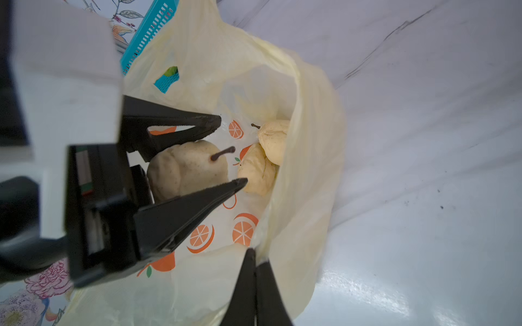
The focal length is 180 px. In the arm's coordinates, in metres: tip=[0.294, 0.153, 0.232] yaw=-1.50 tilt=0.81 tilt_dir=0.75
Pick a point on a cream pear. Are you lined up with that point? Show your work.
Cream pear: at (186, 166)
Spot straight below the gripper: (335, 211)
Error right in the picture ≈ -0.072 m
Error up in the picture ≈ 0.048 m
Picture right, in the arm's axes = (cos(yaw), sin(yaw)) = (cos(-1.50), sin(-1.50)) = (0.071, -0.997)
Picture up, in the arm's axes = (-sin(yaw), cos(yaw)) = (0.997, 0.071)
Move = error right · picture right + error up · picture up = -0.072 · (0.071, -0.997) + 0.048 · (0.997, 0.071) = (0.043, 0.075) m
Goal = tip + move = (0.294, 0.153) + (0.043, 0.075) = (0.337, 0.228) m
Length of the move = √(0.043² + 0.075²) = 0.086 m
Lined up (within 0.02 m)? 0.086 ≥ 0.02, so no
